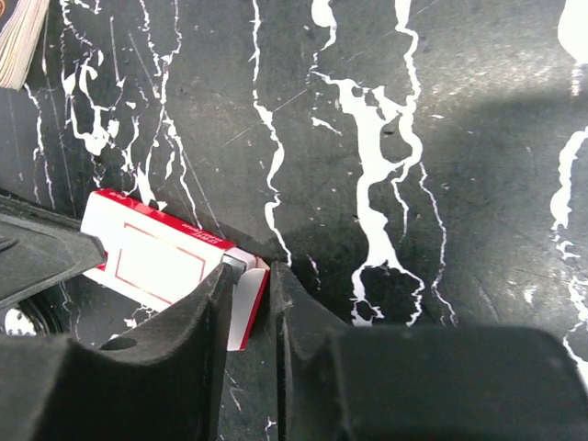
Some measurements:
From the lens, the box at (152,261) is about 6.4 in away.
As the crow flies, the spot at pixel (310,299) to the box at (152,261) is 3.4 in.
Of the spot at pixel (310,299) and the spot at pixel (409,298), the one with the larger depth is the spot at pixel (409,298).
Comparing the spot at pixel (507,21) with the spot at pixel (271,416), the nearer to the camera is the spot at pixel (507,21).
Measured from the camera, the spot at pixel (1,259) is 6.2 in away.
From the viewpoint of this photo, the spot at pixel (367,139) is 5.1 in away.
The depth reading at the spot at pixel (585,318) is 4.5 in.
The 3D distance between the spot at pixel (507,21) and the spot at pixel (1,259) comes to 7.8 in.
